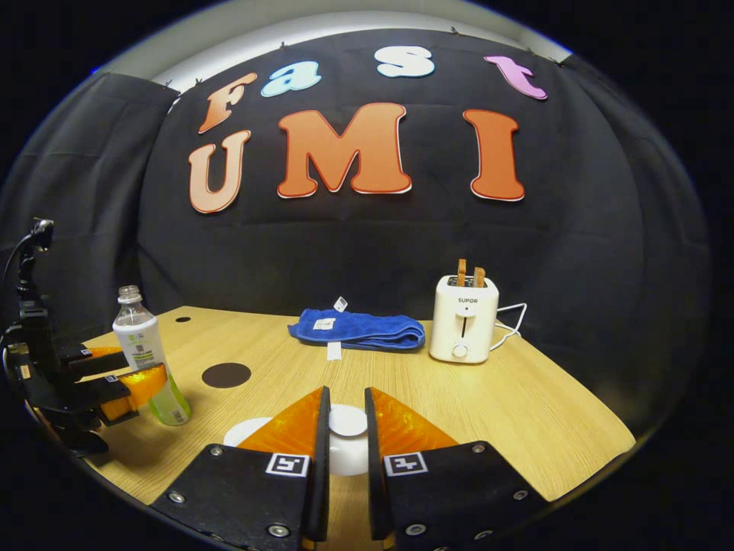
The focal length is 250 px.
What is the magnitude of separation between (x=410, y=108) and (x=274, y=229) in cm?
53.6

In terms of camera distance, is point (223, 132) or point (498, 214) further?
point (223, 132)

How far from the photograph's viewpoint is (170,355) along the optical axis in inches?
14.90

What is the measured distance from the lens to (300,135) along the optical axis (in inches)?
21.87

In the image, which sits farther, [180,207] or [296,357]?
[180,207]

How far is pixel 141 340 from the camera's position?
152 mm

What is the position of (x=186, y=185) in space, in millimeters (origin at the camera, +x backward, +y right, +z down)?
(-635, -627, -374)

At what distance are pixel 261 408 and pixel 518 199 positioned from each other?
70.1 centimetres

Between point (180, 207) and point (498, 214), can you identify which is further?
point (180, 207)

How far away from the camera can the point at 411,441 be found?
8.3 cm

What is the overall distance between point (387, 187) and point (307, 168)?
222 millimetres

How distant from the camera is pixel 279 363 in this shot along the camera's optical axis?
0.412 metres

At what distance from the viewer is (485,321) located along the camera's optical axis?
37.8 centimetres

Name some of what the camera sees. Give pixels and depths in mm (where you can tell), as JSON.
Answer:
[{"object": "bottle", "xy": [147, 360], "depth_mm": 157}, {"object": "white toaster", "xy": [464, 328], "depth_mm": 391}, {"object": "dark round coaster", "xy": [226, 375], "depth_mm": 345}, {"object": "small white lid knob", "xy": [347, 421]}, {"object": "folded blue towel", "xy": [357, 328], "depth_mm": 541}]

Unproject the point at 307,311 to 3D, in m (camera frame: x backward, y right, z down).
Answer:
(-0.658, -0.164, 0.115)

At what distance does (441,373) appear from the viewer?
379 mm

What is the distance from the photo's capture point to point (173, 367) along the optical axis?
33.3cm

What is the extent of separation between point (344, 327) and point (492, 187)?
0.521 m
